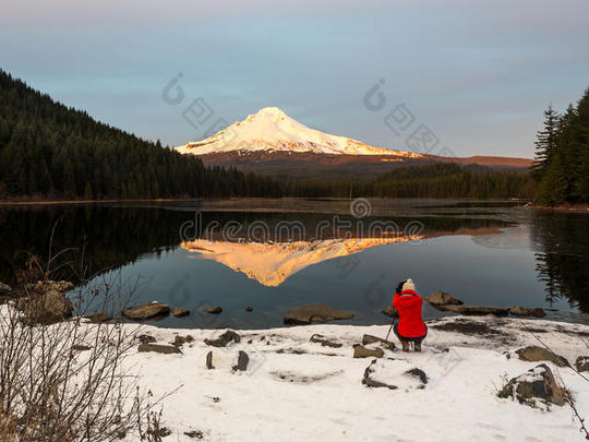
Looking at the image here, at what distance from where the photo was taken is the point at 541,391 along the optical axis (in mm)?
7091

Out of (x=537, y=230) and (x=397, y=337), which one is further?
(x=537, y=230)

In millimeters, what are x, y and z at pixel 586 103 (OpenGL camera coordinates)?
(54683, 22063, -73319)

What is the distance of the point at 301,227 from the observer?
153 feet

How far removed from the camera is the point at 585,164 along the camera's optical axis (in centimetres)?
6587

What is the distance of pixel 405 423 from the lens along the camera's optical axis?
6455mm

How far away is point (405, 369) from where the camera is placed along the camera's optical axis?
823 centimetres

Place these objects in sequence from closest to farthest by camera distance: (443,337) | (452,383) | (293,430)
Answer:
(293,430) < (452,383) < (443,337)

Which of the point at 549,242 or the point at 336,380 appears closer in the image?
the point at 336,380

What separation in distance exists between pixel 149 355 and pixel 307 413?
15.5 feet

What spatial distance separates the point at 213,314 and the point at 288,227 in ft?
103

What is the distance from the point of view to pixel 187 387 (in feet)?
25.7

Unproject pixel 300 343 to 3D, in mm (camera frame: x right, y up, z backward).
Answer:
(171, -3484, -11406)

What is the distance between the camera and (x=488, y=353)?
9.95 metres

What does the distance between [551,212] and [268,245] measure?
61536mm

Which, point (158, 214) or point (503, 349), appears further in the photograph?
point (158, 214)

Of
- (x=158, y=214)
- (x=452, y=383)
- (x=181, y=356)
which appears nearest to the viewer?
(x=452, y=383)

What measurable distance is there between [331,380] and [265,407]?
1813 millimetres

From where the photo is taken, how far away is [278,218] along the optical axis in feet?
197

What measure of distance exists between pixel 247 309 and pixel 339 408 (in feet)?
31.4

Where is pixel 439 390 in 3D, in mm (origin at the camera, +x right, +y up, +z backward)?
(2839, -3325, -7777)

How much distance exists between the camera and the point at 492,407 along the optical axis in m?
6.99

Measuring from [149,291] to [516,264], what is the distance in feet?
70.9
